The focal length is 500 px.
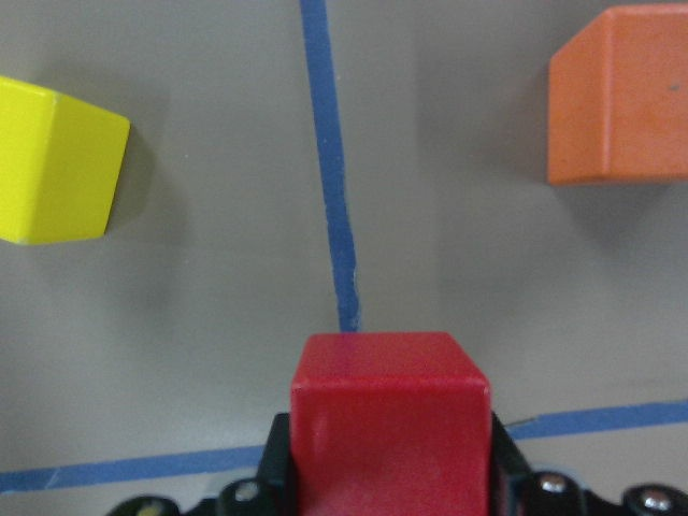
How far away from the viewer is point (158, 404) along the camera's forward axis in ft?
0.699

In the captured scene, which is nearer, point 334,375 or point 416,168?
point 334,375

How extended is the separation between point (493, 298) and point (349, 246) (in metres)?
0.061

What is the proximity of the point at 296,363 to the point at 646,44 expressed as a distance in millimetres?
163

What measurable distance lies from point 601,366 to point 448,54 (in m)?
0.137

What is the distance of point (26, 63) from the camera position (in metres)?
0.202

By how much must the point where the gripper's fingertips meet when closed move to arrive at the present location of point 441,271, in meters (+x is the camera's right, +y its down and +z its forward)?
(0.026, -0.052, 0.040)

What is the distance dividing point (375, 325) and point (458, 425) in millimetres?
82

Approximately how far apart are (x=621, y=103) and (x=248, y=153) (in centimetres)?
13.1

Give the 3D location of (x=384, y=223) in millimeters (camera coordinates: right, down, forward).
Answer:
(15, -14, 200)

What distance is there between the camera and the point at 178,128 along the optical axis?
20.1cm

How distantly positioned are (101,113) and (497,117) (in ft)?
0.478

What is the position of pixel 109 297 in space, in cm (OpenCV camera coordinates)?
(-9.9, 1.6, 20.9)

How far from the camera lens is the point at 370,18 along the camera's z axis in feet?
0.632

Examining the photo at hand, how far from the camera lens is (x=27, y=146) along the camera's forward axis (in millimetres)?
155

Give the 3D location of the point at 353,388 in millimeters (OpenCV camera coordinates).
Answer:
(2, 33, 126)

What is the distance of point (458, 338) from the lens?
0.203 m

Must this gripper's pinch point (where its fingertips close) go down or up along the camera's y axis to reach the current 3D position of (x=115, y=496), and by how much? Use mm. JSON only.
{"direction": "down", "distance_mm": 47}

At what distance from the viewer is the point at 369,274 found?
0.663 ft

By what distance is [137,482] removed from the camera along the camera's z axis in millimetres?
217

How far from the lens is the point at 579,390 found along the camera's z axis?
20.2 cm

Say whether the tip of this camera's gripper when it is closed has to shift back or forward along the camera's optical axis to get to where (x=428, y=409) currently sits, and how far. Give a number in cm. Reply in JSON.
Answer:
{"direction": "back", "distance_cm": 3.5}

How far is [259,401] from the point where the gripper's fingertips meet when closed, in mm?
69

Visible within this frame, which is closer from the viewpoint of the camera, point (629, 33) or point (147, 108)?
point (629, 33)

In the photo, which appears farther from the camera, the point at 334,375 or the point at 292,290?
the point at 292,290
